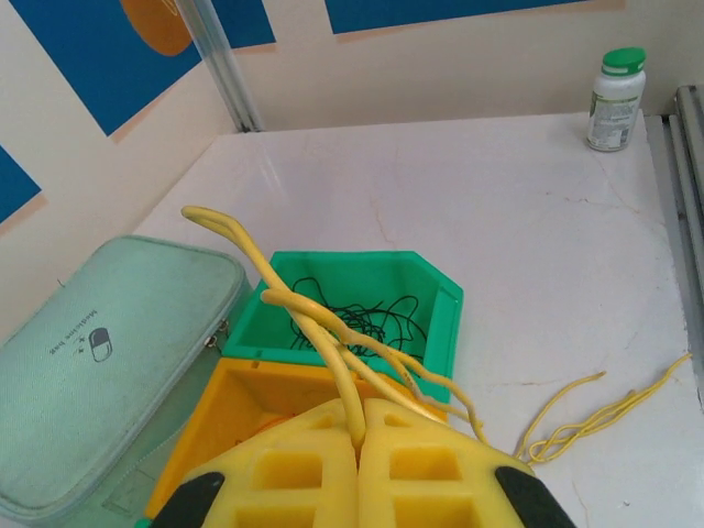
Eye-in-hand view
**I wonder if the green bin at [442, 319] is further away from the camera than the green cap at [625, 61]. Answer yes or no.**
no

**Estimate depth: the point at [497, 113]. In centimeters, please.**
About 69.9 centimeters.

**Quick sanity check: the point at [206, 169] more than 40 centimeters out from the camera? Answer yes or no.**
yes

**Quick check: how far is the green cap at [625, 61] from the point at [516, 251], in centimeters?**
About 23.8 centimeters, straight-line.

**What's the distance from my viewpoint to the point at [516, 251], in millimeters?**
I'd estimate 455 millimeters.

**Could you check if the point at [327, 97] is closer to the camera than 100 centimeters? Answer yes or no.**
yes

